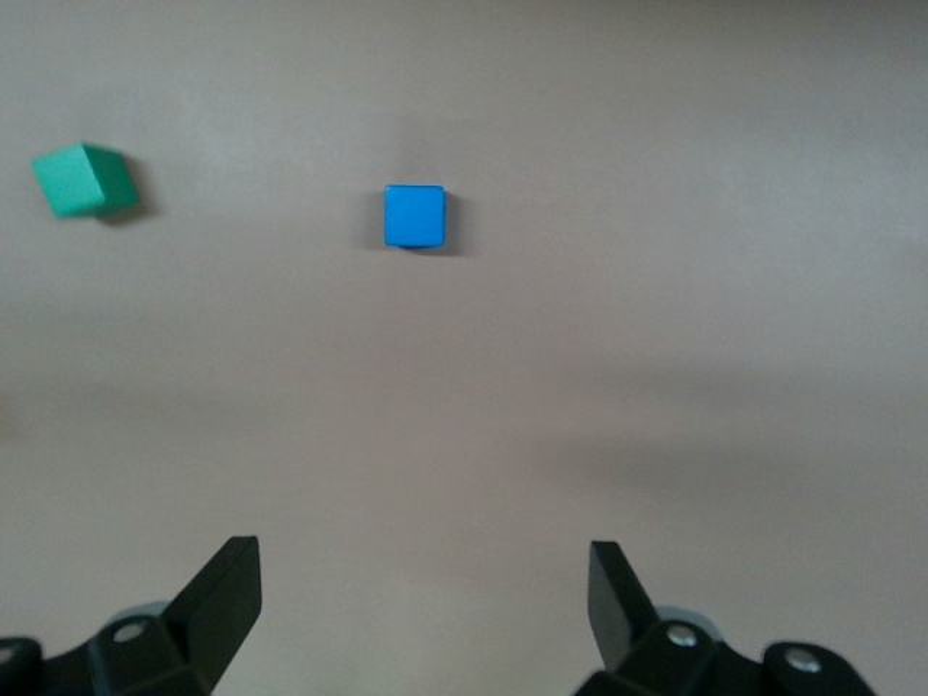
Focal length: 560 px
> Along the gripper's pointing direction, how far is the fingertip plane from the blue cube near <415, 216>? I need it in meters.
approx. 0.320 m
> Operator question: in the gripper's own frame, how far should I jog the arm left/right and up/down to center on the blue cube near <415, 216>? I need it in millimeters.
30 mm to the left / 135 mm up
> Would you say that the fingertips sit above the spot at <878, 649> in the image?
yes
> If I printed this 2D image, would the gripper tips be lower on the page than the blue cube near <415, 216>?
yes
